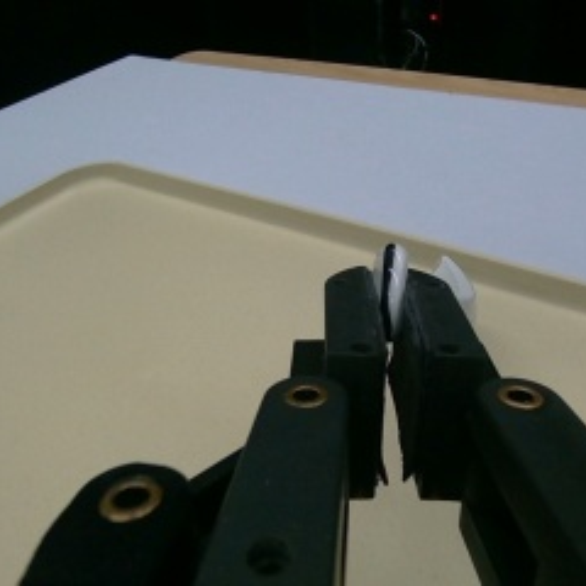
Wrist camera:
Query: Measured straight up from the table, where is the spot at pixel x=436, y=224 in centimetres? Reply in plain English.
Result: Its height is 0.0 cm.
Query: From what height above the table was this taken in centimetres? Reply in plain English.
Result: It's 17.0 cm up.
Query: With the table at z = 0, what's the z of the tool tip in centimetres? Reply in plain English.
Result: The tips are 9.2 cm up.
